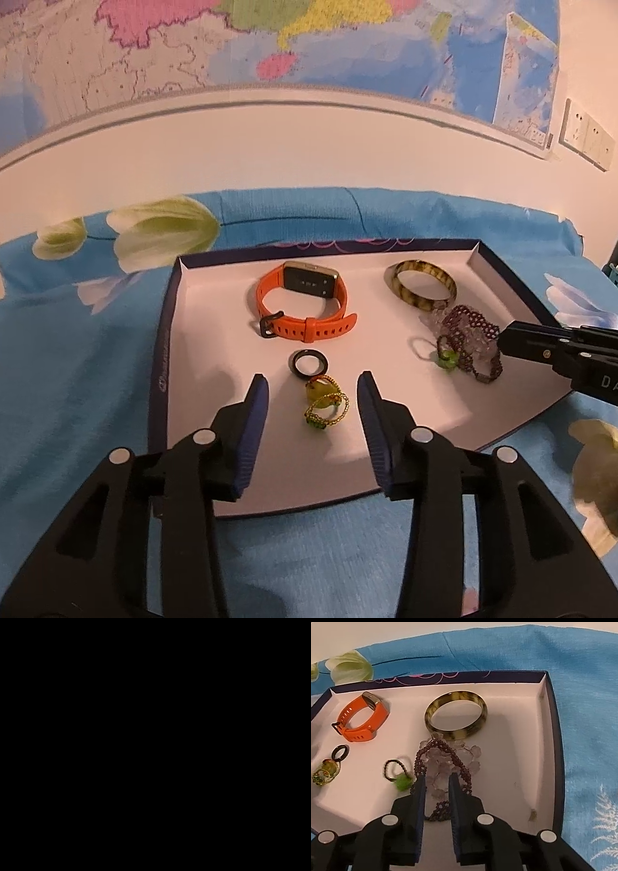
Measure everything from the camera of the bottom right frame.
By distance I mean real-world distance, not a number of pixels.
distance point (x=541, y=784) to point (x=477, y=849) - 91 mm
real distance point (x=438, y=659) to point (x=408, y=716) - 103 mm
point (x=438, y=659) depth estimate - 264 mm
deeper of point (x=408, y=716) and point (x=477, y=849) - Point (x=408, y=716)
